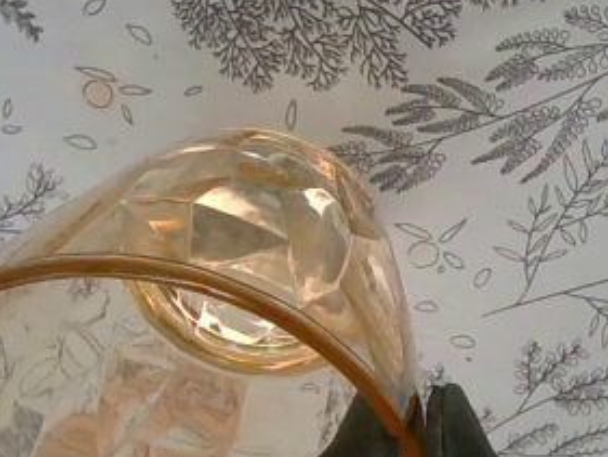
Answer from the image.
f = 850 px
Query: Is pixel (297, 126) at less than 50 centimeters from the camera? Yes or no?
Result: Yes
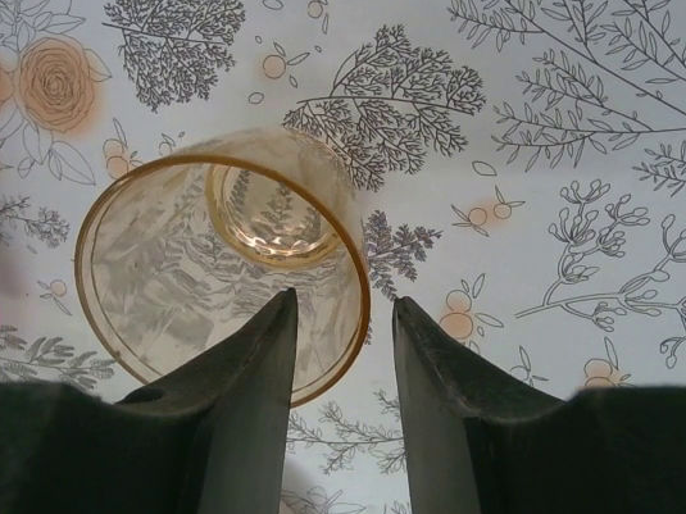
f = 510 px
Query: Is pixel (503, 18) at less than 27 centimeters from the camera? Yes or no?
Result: Yes
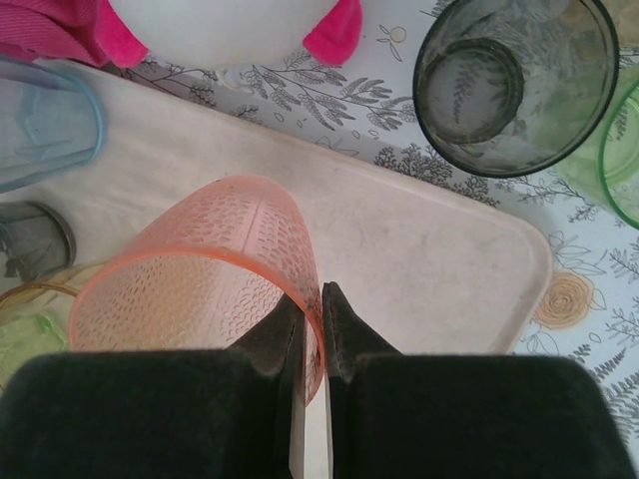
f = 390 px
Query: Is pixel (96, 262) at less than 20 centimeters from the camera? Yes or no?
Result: No
